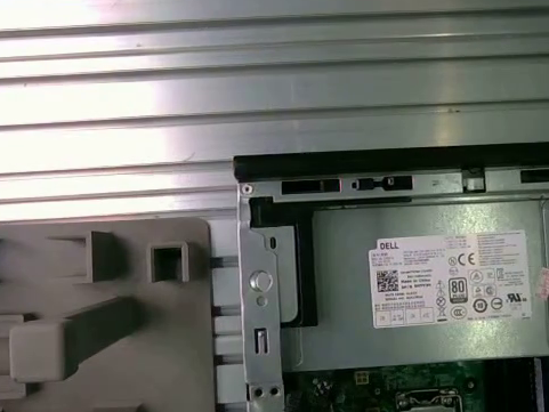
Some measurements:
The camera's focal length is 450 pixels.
* **point-to-point distance the grey holder block at x=174, y=355–the spot at pixel x=61, y=194:** 16.1cm
* **the grey holder block at x=174, y=355 camera range:** 35.7cm
* **depth margin the spot at pixel x=346, y=38 over the spot at pixel x=271, y=276:** 18.6cm
